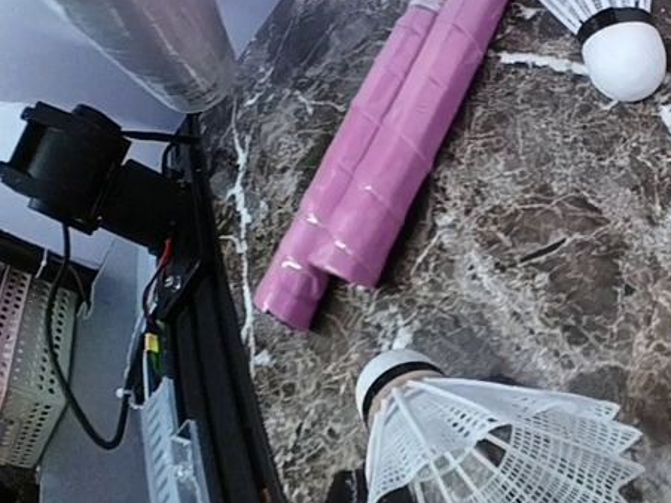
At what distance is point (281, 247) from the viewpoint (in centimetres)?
22.2

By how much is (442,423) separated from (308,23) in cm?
36.5

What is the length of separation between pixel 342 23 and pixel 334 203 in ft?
0.62

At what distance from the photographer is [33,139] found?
1.047ft

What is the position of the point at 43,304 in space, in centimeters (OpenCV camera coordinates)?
(-40.8, 7.6, 63.3)

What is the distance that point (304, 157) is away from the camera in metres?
0.30

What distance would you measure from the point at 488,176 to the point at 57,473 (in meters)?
0.58

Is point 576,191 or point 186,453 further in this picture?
point 186,453

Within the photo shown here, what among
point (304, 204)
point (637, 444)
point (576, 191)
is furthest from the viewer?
point (304, 204)

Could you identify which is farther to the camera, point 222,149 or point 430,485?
point 222,149

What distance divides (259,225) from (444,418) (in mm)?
220

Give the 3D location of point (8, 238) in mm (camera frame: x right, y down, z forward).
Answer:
(-438, -13, 588)

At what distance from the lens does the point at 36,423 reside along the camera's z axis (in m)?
0.56

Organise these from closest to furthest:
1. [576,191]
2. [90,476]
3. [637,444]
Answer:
[637,444]
[576,191]
[90,476]

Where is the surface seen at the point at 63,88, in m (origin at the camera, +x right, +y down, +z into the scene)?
(-0.316, -0.183, 0.511)

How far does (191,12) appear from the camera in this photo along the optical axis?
21.5 centimetres

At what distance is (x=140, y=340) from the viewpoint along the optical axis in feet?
1.32

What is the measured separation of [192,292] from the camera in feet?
1.15

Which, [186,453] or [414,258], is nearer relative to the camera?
[414,258]

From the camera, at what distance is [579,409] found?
110 mm

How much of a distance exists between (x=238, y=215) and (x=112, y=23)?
0.575ft

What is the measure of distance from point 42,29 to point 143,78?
13.06 inches

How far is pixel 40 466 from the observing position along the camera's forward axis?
59.2 cm
